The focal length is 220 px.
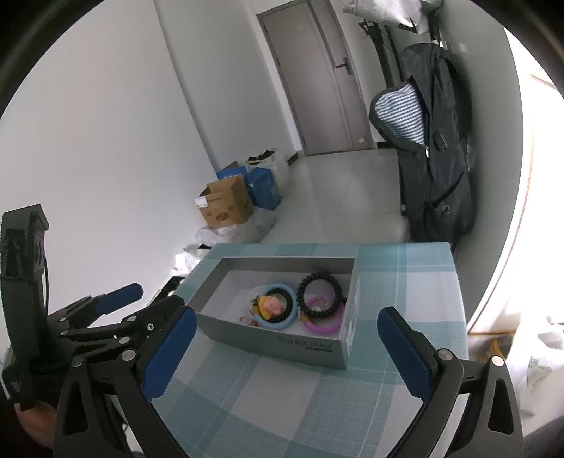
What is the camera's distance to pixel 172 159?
102.8 centimetres

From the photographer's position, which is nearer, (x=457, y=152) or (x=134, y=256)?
(x=457, y=152)

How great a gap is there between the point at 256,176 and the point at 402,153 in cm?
107.4

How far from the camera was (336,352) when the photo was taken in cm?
15.9

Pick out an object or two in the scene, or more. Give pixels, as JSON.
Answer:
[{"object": "black beaded bracelet", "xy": [319, 292]}, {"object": "light-blue ring", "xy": [262, 321]}, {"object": "pink plastic bangle", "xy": [322, 329]}]

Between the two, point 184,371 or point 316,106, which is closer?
point 184,371

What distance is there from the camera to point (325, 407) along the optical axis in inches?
6.01

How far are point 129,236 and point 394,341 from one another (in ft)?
3.671

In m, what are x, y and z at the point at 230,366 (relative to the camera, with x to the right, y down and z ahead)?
(-0.066, 0.139, 0.215)

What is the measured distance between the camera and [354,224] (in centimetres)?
110.2

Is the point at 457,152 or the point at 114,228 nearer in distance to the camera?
the point at 457,152

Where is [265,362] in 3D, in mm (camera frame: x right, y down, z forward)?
(-24, 127, 210)

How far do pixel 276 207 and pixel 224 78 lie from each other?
1.149 meters

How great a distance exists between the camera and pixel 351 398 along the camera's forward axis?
15.2cm

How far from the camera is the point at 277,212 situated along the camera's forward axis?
1459 millimetres

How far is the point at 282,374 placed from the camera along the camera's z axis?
19.3 cm

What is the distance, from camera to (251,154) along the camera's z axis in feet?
5.608

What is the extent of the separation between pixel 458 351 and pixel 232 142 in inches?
67.19
